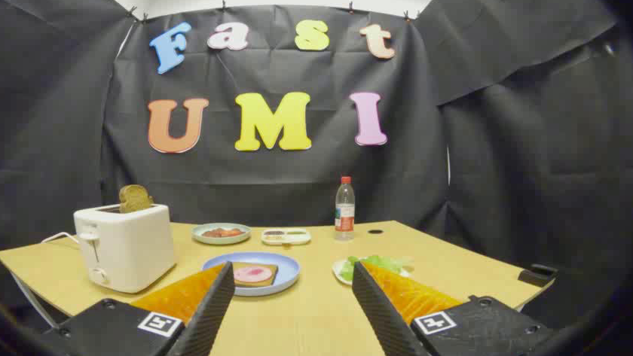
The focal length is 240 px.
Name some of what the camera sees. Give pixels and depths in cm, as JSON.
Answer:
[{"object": "red cap", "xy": [347, 180], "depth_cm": 76.0}, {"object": "table", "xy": [301, 327], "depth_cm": 27.9}]

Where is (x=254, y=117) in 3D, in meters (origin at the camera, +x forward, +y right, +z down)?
(1.077, -0.290, -0.325)

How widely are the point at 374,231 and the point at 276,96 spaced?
0.815 m

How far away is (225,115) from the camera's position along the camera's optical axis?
105.7 cm

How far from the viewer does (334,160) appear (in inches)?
43.74

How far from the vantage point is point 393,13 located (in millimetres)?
1108

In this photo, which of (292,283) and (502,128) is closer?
(292,283)

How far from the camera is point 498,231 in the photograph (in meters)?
0.758

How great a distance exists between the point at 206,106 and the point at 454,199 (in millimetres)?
1317

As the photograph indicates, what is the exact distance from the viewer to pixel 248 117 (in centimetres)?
107.3

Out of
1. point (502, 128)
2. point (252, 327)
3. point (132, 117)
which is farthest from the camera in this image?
point (132, 117)

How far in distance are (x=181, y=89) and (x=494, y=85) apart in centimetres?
145.0

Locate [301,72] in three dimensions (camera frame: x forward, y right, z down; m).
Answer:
(1.095, -0.067, -0.597)

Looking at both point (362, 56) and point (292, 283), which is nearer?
point (292, 283)

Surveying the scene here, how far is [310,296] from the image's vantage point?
386mm

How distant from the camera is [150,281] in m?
0.325

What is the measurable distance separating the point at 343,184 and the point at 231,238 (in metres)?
0.393

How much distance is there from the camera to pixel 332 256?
0.616 meters
